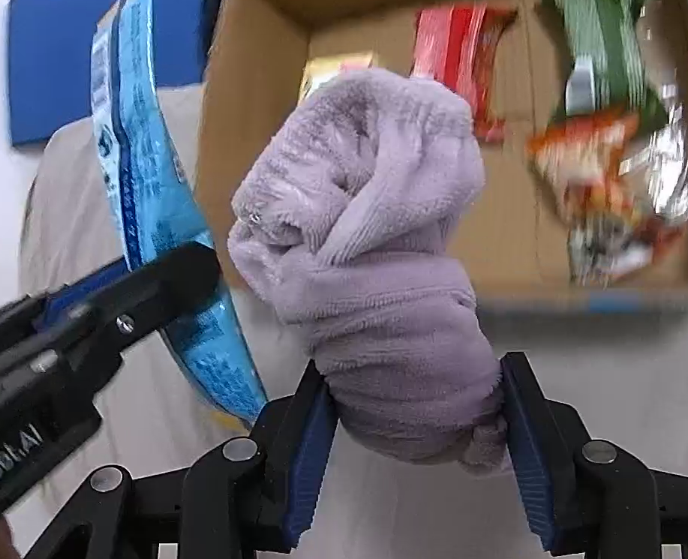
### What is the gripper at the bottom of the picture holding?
A bunched-up lilac cloth

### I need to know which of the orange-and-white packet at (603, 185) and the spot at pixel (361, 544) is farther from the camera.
spot at pixel (361, 544)

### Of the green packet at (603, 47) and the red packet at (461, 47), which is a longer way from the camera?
red packet

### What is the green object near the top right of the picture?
It is a green packet lying in the cardboard box.

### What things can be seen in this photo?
There is a lilac cloth, a blue packet, black gripper parts, and a cardboard box with red, green, orange and silver packets in it.

